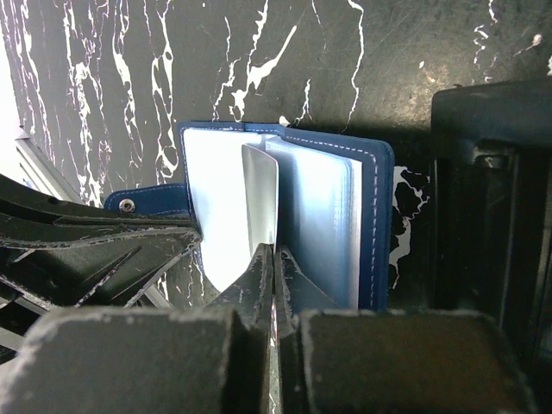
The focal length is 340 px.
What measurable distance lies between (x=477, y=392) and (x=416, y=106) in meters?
0.102

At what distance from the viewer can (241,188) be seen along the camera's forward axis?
0.555ft

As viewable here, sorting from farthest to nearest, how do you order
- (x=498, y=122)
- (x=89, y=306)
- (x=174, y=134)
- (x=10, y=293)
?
1. (x=174, y=134)
2. (x=89, y=306)
3. (x=10, y=293)
4. (x=498, y=122)

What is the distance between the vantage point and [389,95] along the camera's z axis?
119mm

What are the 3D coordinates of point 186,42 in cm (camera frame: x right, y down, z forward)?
(-5.1, -9.3, 18.6)

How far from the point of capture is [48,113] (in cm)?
38.6

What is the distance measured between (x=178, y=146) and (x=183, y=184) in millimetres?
25

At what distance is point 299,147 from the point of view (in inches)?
4.83

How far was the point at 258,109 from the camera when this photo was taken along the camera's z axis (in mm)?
163

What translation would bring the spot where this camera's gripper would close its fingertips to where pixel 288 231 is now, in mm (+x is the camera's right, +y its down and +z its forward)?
(5, -11, -9)

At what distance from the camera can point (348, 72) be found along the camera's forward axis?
0.126m

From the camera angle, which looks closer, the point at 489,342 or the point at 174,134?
the point at 489,342

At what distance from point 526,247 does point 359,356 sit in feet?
0.177

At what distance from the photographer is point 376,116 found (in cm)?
12.4

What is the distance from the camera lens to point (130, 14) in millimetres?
216

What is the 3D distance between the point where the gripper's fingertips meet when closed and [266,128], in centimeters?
5.9

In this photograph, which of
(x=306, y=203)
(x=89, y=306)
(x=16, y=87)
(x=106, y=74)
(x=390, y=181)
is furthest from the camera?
(x=16, y=87)

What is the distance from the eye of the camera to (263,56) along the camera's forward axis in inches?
5.98

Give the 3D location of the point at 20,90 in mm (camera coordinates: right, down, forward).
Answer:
(-341, -157, 439)

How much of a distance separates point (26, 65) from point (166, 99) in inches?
12.02

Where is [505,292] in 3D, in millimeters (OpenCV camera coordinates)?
(48, 17, 71)

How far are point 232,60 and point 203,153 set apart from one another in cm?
5.1

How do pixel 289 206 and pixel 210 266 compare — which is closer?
pixel 289 206

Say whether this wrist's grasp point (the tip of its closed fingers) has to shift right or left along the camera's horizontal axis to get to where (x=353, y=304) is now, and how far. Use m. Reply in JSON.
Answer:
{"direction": "right", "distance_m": 0.025}

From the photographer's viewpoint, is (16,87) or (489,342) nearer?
(489,342)

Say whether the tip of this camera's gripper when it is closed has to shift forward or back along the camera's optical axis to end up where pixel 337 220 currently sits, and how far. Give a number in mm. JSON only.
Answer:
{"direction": "back", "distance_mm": 42}

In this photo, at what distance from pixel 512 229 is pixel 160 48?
8.20 inches
